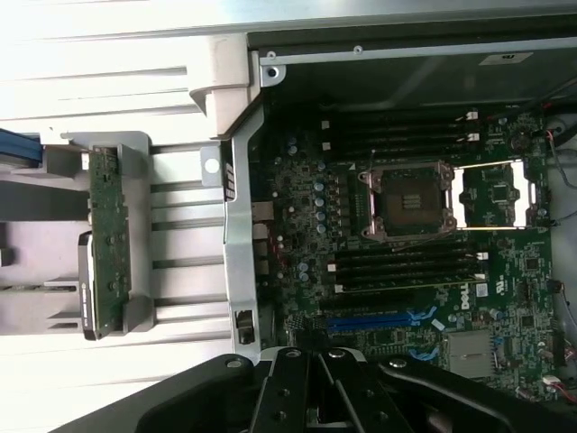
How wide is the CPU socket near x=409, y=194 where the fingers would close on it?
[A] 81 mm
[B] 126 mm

A

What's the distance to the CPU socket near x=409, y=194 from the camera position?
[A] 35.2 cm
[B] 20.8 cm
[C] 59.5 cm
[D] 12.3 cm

A

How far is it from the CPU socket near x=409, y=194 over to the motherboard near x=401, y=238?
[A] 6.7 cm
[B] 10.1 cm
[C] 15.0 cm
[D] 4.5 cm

D

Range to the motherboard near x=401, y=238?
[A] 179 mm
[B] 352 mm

B

